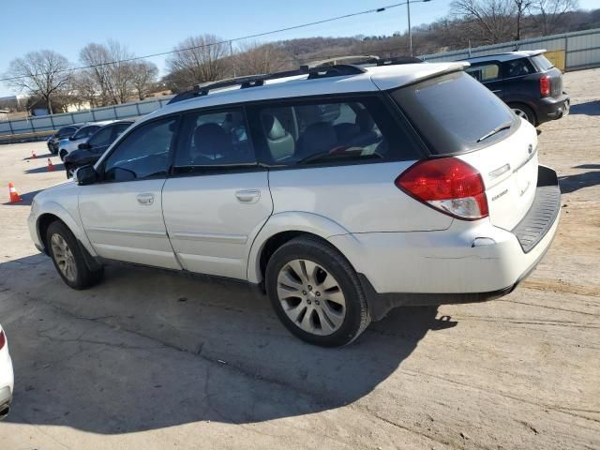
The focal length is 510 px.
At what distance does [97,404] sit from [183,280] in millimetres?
2140

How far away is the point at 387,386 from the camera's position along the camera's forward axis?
318 centimetres

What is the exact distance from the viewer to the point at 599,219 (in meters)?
5.43

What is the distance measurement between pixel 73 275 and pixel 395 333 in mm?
3623

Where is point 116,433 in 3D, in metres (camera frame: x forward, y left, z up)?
(3.09, 1.11, -1.27)

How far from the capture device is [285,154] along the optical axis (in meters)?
3.56

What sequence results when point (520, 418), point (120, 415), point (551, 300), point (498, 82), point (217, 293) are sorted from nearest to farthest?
point (520, 418)
point (120, 415)
point (551, 300)
point (217, 293)
point (498, 82)

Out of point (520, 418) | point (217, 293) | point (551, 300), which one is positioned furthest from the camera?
point (217, 293)

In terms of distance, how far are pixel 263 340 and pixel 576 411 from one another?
2.14 meters

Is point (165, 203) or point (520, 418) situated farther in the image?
point (165, 203)

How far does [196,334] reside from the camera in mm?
4215

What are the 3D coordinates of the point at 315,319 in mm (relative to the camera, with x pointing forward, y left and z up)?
(3646, -111, -676)

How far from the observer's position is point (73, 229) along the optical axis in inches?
205

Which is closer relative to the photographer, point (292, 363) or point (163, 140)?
point (292, 363)

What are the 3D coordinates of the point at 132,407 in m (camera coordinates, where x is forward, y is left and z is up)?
(3.32, 1.09, -1.19)

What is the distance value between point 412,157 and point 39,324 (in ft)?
12.8

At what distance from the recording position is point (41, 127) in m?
53.3

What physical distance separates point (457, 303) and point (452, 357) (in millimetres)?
501

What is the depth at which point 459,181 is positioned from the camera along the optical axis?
285 cm

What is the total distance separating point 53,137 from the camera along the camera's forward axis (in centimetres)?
2716

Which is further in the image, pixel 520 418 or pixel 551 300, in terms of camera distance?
pixel 551 300

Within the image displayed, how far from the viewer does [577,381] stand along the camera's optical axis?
2.97 m

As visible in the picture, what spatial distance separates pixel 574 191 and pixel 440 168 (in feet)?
14.9
